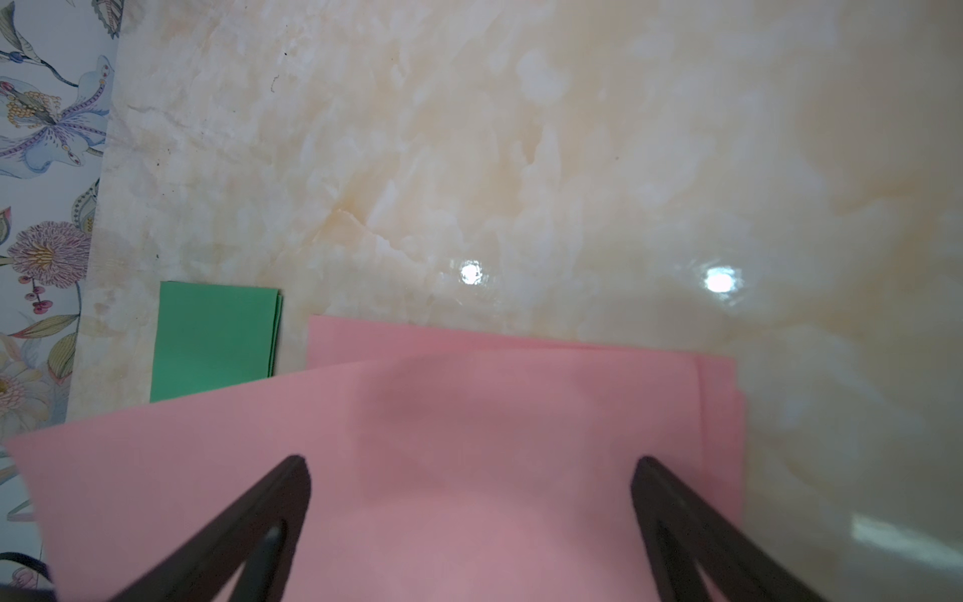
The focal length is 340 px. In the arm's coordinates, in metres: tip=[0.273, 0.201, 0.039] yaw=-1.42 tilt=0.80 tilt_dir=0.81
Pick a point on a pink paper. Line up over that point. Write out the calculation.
Pink paper: at (473, 456)
Spot straight below the gripper: (514, 454)
Gap right in the image: about -0.017 m
Gap up in the image: about -0.004 m
Image right, in the arm's axes = (cos(yaw), sin(yaw)) = (cos(-1.42), sin(-1.42)) = (0.150, -0.989)
Image up, in the arm's axes = (-sin(yaw), cos(yaw)) = (0.989, 0.150)
Move = gap right * image right + gap up * image up = -0.017 * (0.150, -0.989) + (-0.004) * (0.989, 0.150) = (-0.007, 0.016) m
Goal = tip + move = (0.273, 0.201) + (-0.007, 0.016) = (0.266, 0.217) m
Length of the move = sqrt((-0.007)^2 + 0.016^2) = 0.017 m
Lined up before moving (within 0.02 m)? 0.017 < 0.02, so yes
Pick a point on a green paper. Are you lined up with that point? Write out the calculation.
Green paper: at (215, 322)
Spot straight below the gripper: (514, 454)
Gap right in the image: about -0.235 m
Gap up in the image: about 0.046 m
Image right, in the arm's axes = (cos(yaw), sin(yaw)) = (cos(-1.42), sin(-1.42)) = (0.150, -0.989)
Image up, in the arm's axes = (-sin(yaw), cos(yaw)) = (0.989, 0.150)
Move = gap right * image right + gap up * image up = -0.235 * (0.150, -0.989) + 0.046 * (0.989, 0.150) = (0.010, 0.239) m
Goal = tip + move = (0.273, 0.201) + (0.010, 0.239) = (0.283, 0.440) m
Length of the move = sqrt(0.010^2 + 0.239^2) = 0.239 m
Lined up (within 0.02 m)? 0.239 >= 0.02, so no
